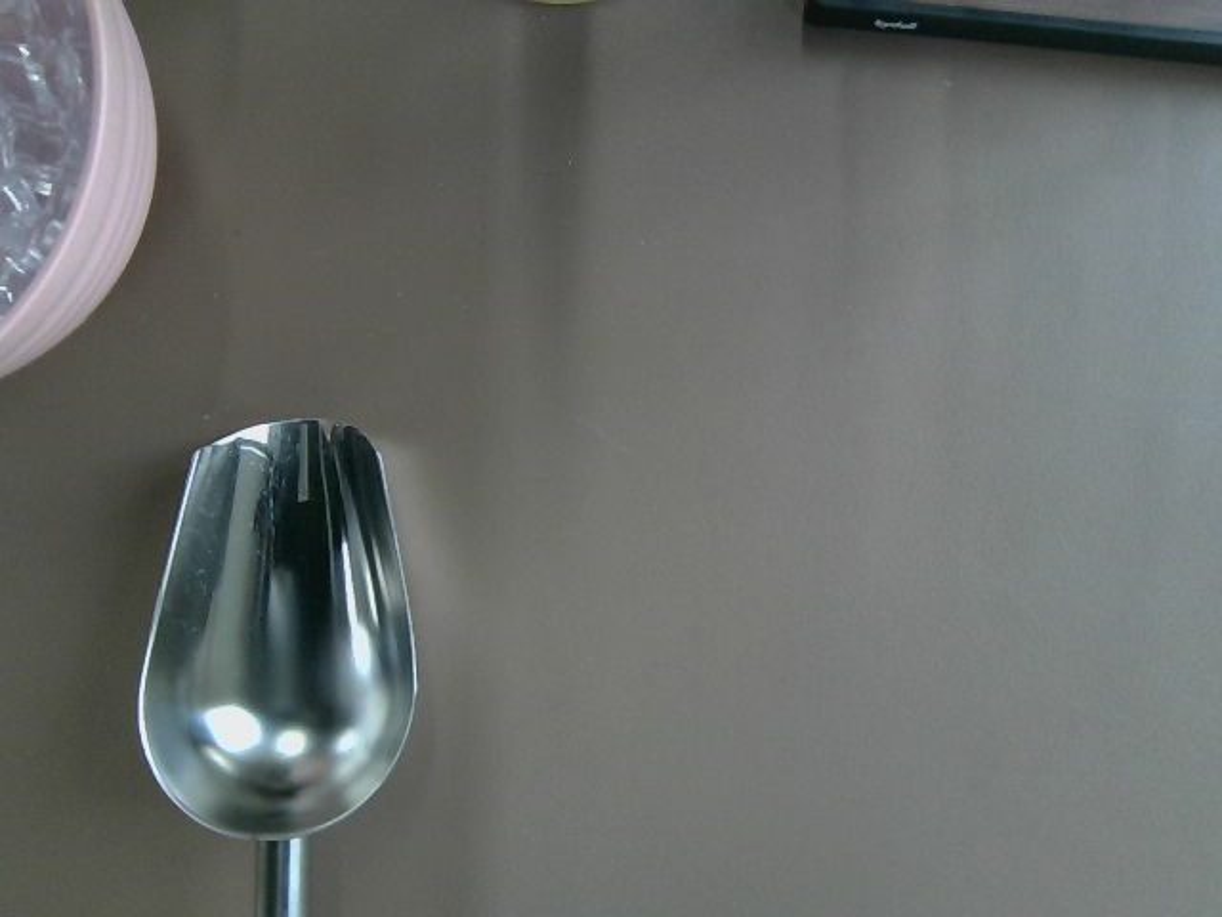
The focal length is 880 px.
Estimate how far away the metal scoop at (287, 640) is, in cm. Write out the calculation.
True size: about 14.9 cm
Opposite edges: (246, 838), (333, 425)
Size in pixels = sqrt((333 - 246)^2 + (838 - 425)^2) = 422 px
Depth = focal length * true size / size in pixels = 880 * 14.9 / 422 = 31.1 cm
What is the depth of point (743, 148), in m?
0.343
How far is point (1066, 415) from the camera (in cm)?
34.7
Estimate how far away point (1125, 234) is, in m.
0.345
